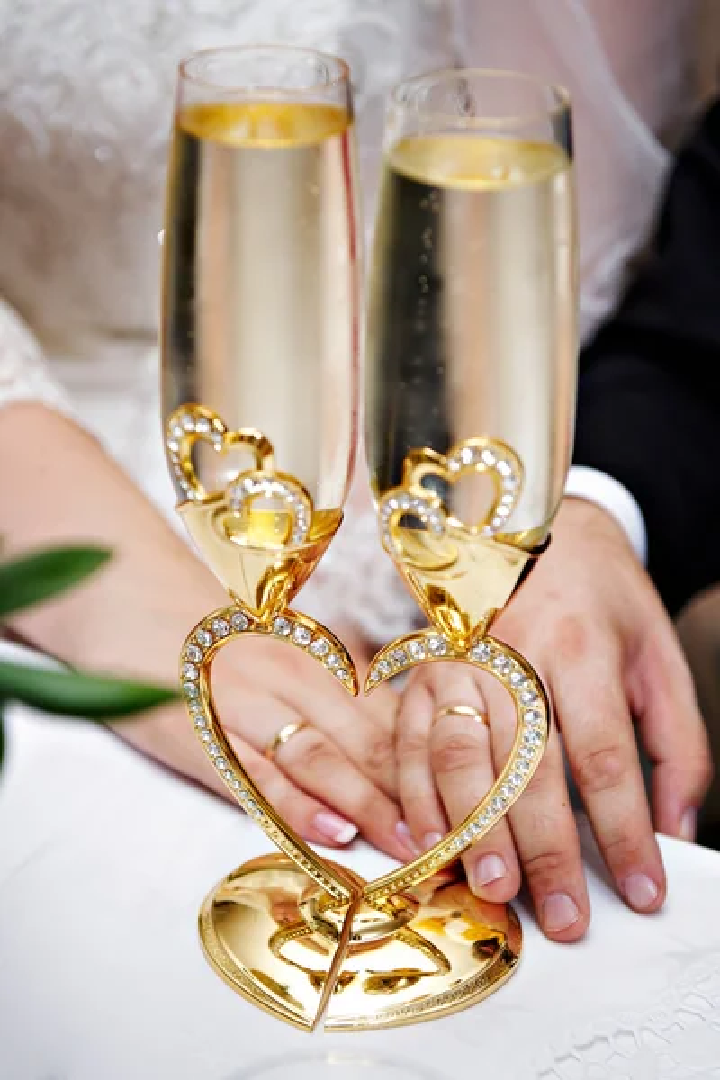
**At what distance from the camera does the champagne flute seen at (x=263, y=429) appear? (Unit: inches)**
I'd estimate 21.2 in.

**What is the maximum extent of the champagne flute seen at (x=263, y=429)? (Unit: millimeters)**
It comes to about 250 mm.

